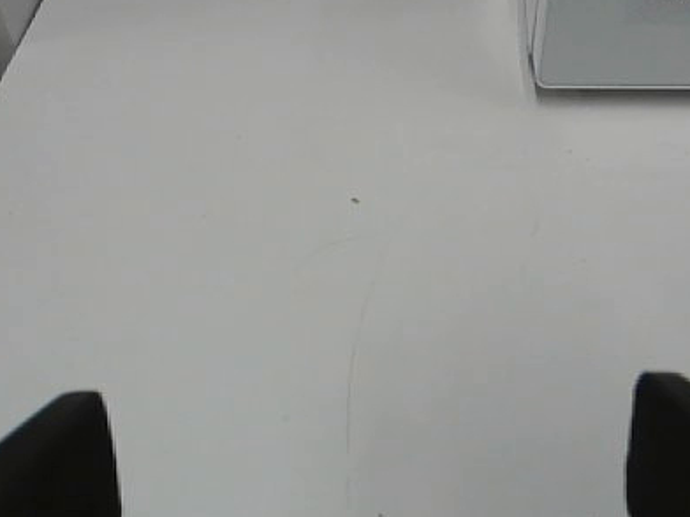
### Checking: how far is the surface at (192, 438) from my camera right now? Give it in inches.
~15.8 inches

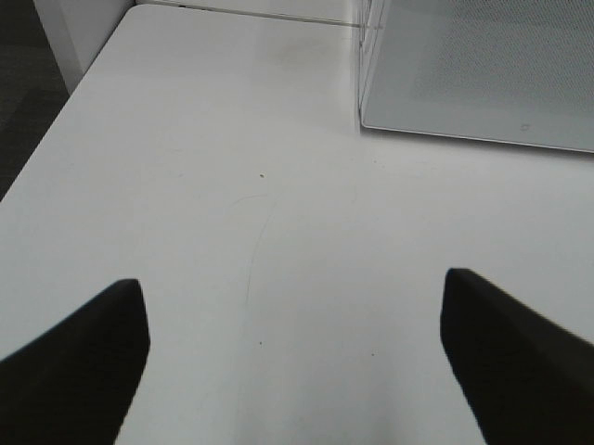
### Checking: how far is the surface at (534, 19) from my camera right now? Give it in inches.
~16.0 inches

